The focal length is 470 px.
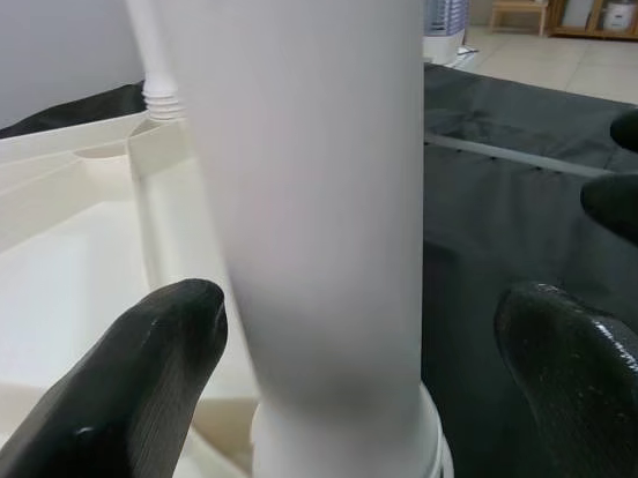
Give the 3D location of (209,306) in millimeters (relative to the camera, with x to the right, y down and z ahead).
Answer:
(-21, 13, 91)

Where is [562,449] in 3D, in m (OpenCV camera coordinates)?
(0.040, 0.035, 0.077)

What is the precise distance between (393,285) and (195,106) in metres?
0.05

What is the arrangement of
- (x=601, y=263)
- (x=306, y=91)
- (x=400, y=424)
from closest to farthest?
(x=306, y=91) < (x=400, y=424) < (x=601, y=263)

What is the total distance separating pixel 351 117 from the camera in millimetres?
70

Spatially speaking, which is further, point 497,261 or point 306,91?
point 497,261

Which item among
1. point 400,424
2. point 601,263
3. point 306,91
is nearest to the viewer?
point 306,91

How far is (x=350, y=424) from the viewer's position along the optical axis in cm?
9.7

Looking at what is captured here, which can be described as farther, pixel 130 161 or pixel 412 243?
pixel 130 161

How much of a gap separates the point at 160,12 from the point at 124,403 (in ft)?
0.18

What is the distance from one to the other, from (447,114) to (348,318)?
0.41 meters

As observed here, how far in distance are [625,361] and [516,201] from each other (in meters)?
0.27

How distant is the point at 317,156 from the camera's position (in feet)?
0.23

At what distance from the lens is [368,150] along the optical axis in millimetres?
73

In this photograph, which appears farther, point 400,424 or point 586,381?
point 400,424

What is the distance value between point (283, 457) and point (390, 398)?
0.03 metres

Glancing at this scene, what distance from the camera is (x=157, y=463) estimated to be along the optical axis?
7.0 centimetres

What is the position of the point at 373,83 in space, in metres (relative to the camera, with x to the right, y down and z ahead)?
(0.008, -0.023, 0.069)

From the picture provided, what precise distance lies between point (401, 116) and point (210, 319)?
0.168 feet

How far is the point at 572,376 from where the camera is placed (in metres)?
0.07

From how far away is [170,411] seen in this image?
0.07 m

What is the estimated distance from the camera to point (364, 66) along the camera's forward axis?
67 millimetres

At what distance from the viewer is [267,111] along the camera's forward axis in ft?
0.22
